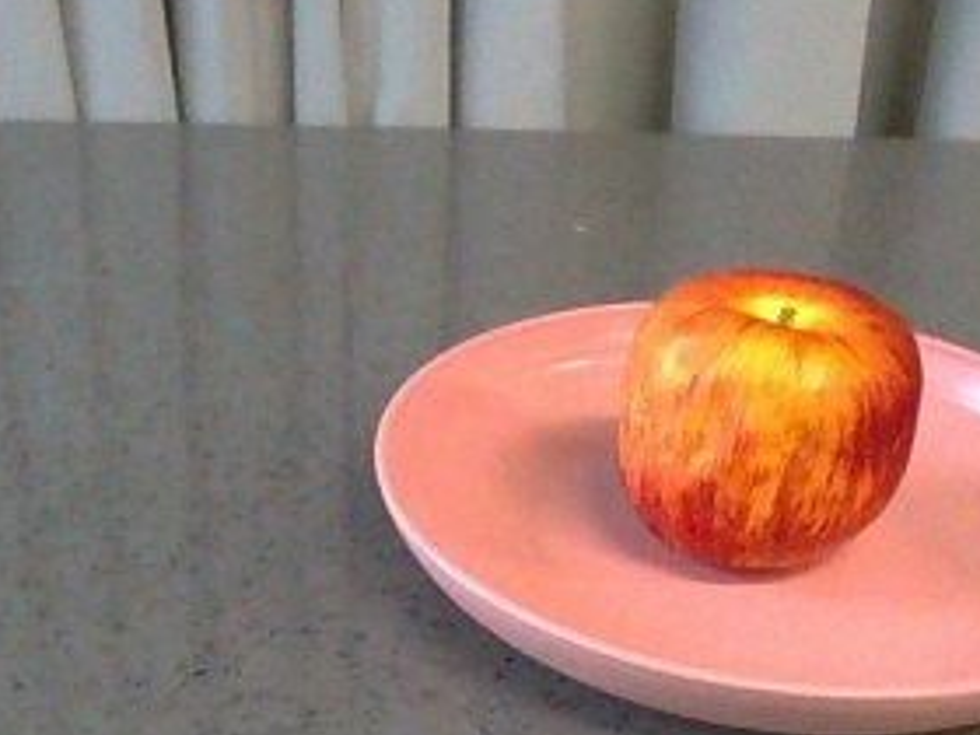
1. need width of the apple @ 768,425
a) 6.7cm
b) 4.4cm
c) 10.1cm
a)
